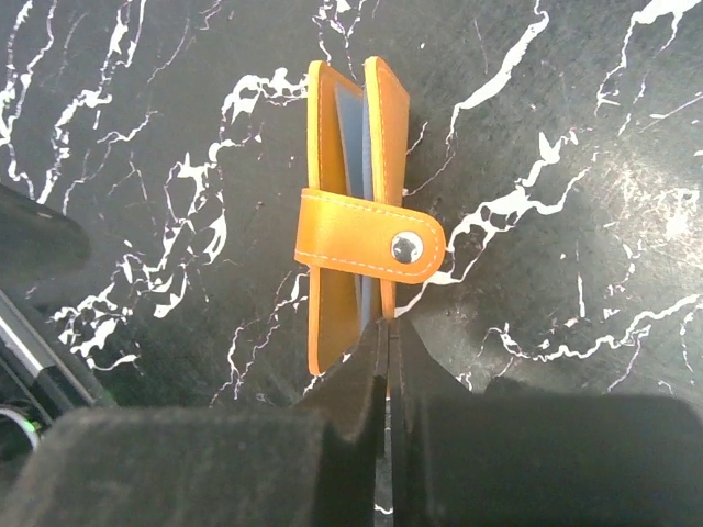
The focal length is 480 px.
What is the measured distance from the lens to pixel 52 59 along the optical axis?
11.88 inches

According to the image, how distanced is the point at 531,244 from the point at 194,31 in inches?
7.96

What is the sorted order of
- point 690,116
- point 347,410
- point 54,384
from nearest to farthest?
point 347,410, point 690,116, point 54,384

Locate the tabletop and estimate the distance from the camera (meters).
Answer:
(645, 165), 0.173 meters

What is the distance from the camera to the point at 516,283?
0.200 meters

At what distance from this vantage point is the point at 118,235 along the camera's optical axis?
0.296 metres

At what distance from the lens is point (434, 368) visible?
0.322 ft

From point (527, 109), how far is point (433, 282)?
8.4cm

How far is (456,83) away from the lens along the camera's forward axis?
0.661ft

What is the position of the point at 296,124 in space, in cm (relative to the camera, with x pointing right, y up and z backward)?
(-2.6, 6.8, -23.7)

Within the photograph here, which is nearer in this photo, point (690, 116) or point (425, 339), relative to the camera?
point (690, 116)

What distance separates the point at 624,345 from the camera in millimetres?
184

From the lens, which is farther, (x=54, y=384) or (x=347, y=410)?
(x=54, y=384)

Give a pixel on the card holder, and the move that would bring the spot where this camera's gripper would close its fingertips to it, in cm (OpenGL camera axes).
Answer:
(359, 236), offset (-1.0, 2.8, 0.9)

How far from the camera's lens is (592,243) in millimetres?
185

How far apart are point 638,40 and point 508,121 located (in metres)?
0.056

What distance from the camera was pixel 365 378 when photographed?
0.093 metres

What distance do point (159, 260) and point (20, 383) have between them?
15.5 centimetres

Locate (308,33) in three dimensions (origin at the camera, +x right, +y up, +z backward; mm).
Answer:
(-20, 109, -229)
